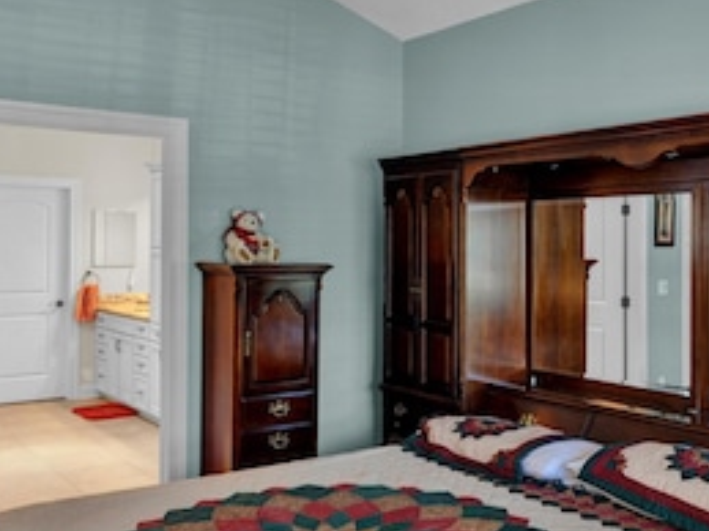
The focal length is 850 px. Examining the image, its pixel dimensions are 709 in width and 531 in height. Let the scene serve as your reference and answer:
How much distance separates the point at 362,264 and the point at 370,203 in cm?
36

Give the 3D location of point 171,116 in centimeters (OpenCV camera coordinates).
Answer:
(-90, -75, 443)

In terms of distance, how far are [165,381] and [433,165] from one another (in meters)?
1.76

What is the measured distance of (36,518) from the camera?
2.73 metres

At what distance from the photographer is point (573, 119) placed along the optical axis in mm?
3929

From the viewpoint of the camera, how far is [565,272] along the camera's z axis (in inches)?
150

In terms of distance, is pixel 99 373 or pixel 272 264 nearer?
pixel 272 264

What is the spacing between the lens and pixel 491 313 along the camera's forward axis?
13.4ft

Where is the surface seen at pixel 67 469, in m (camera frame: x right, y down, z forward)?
(-1.83, 1.32, 5.75)

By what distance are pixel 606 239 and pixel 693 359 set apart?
2.25 ft

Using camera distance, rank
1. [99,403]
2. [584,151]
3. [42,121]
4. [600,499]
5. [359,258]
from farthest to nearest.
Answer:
[99,403] → [359,258] → [42,121] → [584,151] → [600,499]

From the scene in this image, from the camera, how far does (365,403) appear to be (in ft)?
16.6

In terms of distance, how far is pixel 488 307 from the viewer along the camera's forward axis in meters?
4.08

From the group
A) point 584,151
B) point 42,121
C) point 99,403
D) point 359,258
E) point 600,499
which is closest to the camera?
point 600,499

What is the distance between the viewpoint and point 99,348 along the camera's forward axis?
8184 millimetres

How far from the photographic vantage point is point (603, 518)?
259 centimetres

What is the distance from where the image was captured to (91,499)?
292cm

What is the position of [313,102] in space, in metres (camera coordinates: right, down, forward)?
(-0.21, -0.91, 4.84)

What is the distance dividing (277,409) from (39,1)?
2.24 m

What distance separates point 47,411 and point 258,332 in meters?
3.97

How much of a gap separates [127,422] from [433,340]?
146 inches

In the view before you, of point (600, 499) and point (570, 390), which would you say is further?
point (570, 390)

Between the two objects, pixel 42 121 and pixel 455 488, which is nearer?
pixel 455 488
